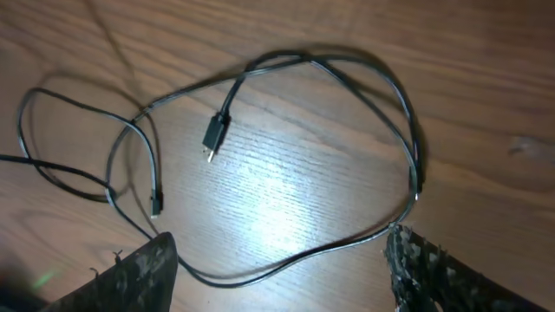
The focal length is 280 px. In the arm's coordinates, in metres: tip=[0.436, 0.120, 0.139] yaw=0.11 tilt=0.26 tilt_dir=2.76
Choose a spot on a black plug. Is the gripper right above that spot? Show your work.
Black plug: at (218, 125)
Where the gripper would land: (316, 145)
Gap right in the picture ≈ -0.082 m
Gap up in the picture ≈ 0.013 m
Picture right, in the arm's axes = (cos(yaw), sin(yaw)) = (cos(0.11), sin(0.11)) = (0.994, 0.110)
Picture up, in the arm's axes = (-sin(yaw), cos(yaw)) = (-0.110, 0.994)
Move = gap right · picture right + gap up · picture up = -0.082 · (0.994, 0.110) + 0.013 · (-0.110, 0.994) = (-0.083, 0.004) m
Goal = tip + move = (0.436, 0.120) + (-0.083, 0.004) = (0.353, 0.124) m
Length of the move = √((-0.083)² + 0.004²) = 0.083 m
Lined up (within 0.02 m)? 0.083 ≥ 0.02, so no
